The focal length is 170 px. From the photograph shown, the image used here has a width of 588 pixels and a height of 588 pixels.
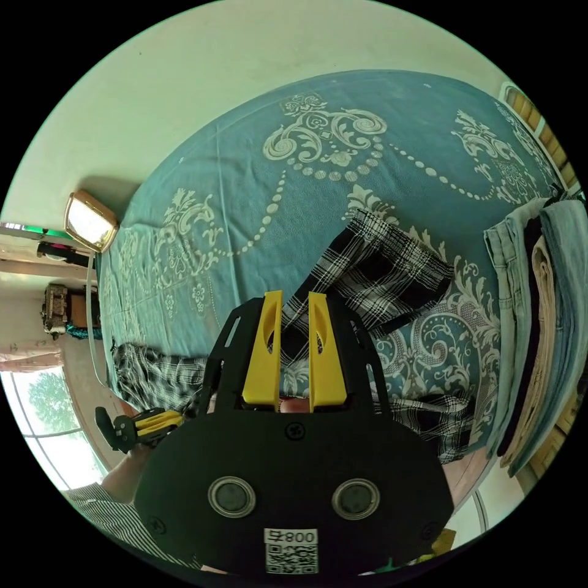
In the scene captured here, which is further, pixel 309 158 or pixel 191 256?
pixel 191 256

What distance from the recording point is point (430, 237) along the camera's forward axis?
156 millimetres

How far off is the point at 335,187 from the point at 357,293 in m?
0.142

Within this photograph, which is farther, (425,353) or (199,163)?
(199,163)

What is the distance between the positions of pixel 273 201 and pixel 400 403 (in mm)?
312

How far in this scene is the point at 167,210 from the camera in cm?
32.9

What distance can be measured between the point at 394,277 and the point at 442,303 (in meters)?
0.067

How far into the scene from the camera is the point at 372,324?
17.2 centimetres

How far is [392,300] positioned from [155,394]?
1.855ft

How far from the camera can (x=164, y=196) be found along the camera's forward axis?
1.119 feet

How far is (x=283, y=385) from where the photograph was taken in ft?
0.704

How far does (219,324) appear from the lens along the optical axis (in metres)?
0.257

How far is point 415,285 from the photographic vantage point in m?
0.156

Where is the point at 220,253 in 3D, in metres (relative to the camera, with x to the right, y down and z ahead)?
(-0.115, -0.074, 0.259)

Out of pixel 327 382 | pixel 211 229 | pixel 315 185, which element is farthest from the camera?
pixel 211 229

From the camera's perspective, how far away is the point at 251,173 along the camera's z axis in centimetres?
24.3

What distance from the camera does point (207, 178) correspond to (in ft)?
0.924

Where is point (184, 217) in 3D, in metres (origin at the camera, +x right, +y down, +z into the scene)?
(-0.232, -0.176, 0.302)

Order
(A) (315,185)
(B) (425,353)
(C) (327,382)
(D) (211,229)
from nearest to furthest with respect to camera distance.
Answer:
(C) (327,382)
(B) (425,353)
(A) (315,185)
(D) (211,229)

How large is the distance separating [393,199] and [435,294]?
4.90 inches

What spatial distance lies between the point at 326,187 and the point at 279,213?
0.074m

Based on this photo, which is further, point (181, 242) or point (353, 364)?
point (181, 242)

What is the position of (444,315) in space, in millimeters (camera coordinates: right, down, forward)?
(172, 18, 149)
